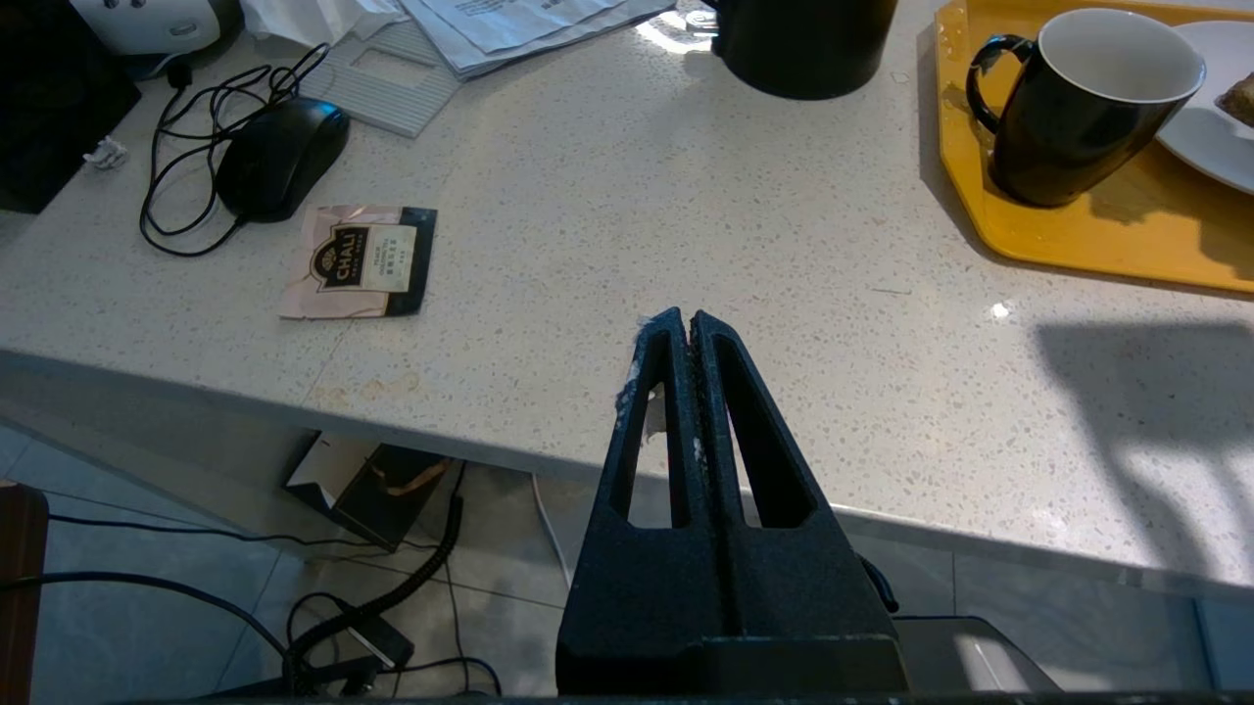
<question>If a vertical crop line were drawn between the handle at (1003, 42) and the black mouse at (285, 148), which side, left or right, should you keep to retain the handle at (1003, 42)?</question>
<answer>right</answer>
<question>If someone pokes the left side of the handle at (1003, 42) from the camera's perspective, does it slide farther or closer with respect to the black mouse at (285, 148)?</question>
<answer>farther</answer>
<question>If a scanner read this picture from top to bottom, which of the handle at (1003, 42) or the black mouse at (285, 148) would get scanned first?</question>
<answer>the handle</answer>
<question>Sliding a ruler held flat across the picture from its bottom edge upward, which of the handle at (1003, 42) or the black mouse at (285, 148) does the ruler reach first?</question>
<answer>the black mouse</answer>
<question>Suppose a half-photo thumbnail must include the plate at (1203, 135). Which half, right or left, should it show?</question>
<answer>right</answer>
